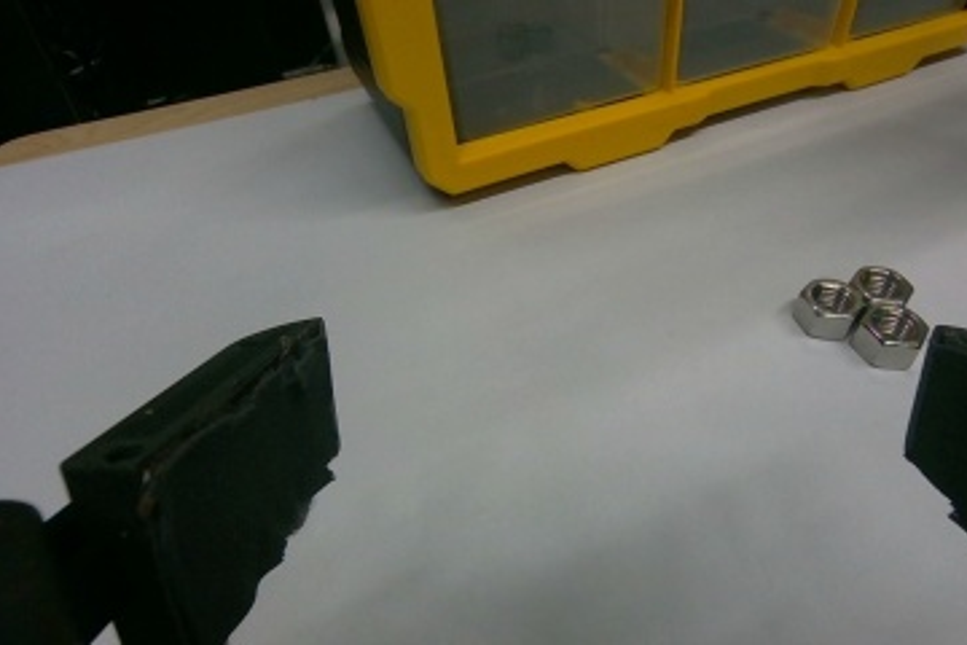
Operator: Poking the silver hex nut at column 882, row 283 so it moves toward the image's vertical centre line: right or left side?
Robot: Right
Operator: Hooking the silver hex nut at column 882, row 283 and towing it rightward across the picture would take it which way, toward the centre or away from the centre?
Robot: Away from the centre
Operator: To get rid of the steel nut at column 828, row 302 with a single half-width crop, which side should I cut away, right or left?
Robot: Right
